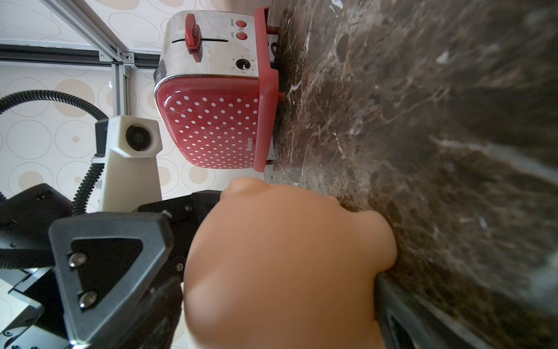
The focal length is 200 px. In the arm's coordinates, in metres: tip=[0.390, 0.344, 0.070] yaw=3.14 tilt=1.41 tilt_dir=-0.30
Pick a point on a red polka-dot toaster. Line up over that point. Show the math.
Red polka-dot toaster: at (216, 76)
Going straight down, the gripper lands at: (279, 284)
Gap right in the picture ≈ -0.206 m
Gap up in the picture ≈ 0.141 m
Picture right, in the arm's axes = (cos(yaw), sin(yaw)) = (cos(3.14), sin(3.14)) = (-1.000, 0.002)
Picture up, in the arm's axes = (-sin(yaw), cos(yaw)) = (-0.002, -1.000)
Move = gap right * picture right + gap up * picture up = -0.206 * (-1.000, 0.002) + 0.141 * (-0.002, -1.000) = (0.206, -0.141) m
Goal = tip + move = (0.390, 0.344) + (0.206, -0.141) = (0.596, 0.203) m
Length of the move = sqrt(0.206^2 + (-0.141)^2) = 0.250 m
Lined up already (within 0.02 m)? 0.250 >= 0.02, so no
